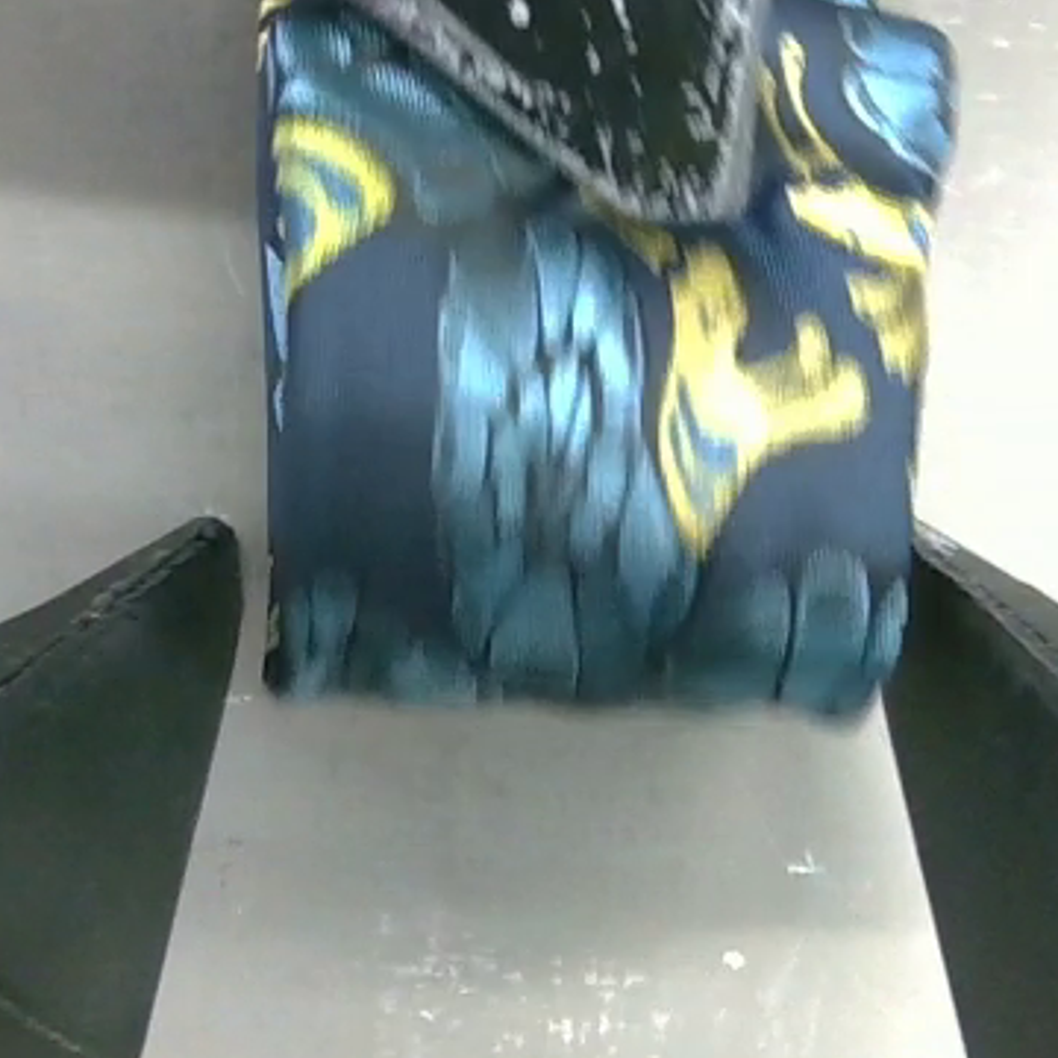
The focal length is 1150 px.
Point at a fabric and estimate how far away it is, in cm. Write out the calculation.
Pixel: (595, 454)
Endpoints: (263, 220), (930, 220)
Size in the image = 930 - 263 = 667 px
Physical size ≈ 6.2 cm
Depth = focal length × physical size / size in the image = 1150 × 6.2 / 667 = 10.7 cm
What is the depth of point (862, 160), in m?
0.107
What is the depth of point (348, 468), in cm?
10.4
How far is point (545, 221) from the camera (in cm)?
10.6
